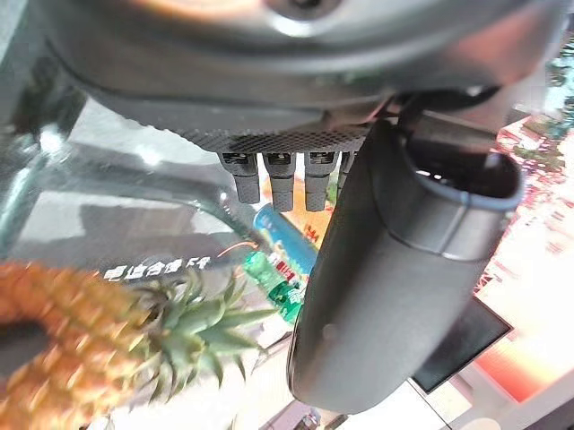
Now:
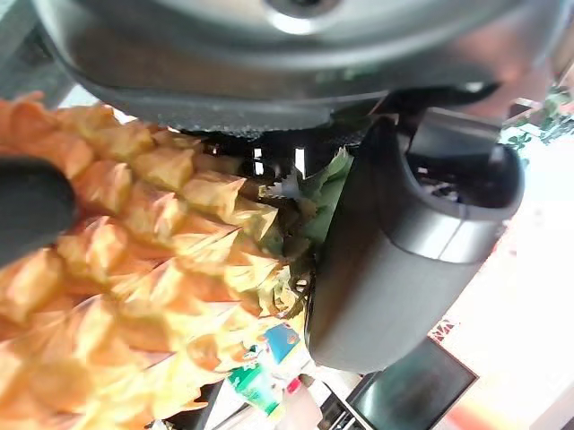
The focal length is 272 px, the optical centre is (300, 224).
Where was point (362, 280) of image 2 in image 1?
on the gripper
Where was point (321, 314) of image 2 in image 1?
on the gripper
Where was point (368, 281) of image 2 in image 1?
on the gripper
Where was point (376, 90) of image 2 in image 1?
on the gripper
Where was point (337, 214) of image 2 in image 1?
on the gripper
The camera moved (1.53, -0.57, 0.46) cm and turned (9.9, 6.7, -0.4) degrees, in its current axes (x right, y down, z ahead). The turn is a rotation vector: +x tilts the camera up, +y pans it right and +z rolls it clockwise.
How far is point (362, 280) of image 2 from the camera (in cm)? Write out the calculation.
In image 1: it moves with the camera, so can't triangulate
Depth by eye: about 6.1 cm
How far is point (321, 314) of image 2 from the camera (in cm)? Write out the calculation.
In image 1: it moves with the camera, so can't triangulate
Depth by eye: about 7.9 cm
